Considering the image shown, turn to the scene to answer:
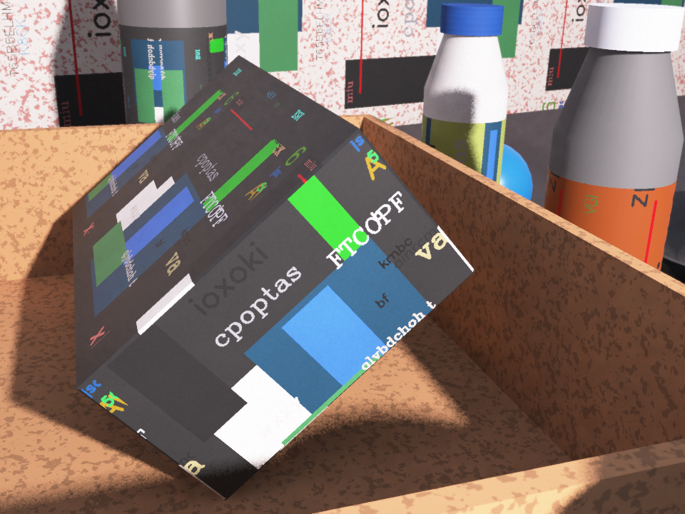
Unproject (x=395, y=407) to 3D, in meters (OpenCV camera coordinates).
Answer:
(0.019, 0.054, 0.277)

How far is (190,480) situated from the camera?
0.775 feet

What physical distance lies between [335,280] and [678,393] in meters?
0.094

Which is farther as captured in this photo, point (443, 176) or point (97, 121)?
point (97, 121)

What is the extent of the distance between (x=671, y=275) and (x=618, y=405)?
20.9 cm

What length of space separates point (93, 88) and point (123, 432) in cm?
42.7

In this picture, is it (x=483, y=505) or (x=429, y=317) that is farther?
(x=429, y=317)

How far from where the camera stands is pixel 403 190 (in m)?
0.210

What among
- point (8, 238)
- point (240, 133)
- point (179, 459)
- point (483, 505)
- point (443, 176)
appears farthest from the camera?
point (8, 238)

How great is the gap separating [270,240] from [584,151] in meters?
0.118

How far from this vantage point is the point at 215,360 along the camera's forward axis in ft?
0.689

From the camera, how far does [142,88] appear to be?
428 mm

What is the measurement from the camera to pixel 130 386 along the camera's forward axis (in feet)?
0.672

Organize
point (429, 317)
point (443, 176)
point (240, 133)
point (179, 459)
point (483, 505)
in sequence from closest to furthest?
point (483, 505)
point (179, 459)
point (240, 133)
point (443, 176)
point (429, 317)

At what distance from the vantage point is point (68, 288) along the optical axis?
0.368 metres

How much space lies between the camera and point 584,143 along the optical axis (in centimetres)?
25.8

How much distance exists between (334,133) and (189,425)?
0.293 feet

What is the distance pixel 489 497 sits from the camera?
0.395ft

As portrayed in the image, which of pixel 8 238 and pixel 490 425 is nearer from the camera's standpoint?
pixel 490 425

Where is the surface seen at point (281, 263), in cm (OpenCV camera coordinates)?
(-1.6, 0.2, 20.6)

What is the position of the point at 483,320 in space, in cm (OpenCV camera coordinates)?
(5.4, 2.5, 29.9)

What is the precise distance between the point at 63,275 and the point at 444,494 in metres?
0.305

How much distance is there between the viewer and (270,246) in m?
0.203
